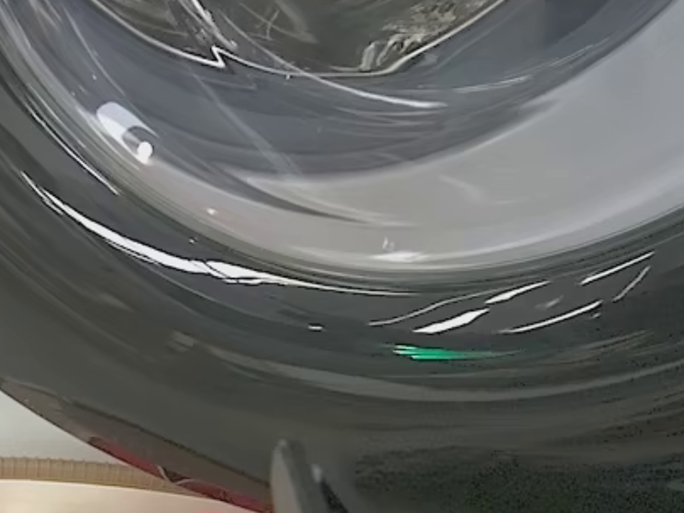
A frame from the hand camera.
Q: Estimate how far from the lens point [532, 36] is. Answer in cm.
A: about 36.0 centimetres
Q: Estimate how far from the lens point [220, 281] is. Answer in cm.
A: about 33.5 centimetres
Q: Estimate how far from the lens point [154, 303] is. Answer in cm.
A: about 32.5 centimetres
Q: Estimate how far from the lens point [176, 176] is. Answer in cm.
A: about 33.8 centimetres
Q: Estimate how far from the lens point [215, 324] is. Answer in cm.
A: about 33.1 centimetres
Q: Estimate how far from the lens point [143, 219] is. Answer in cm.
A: about 32.2 centimetres
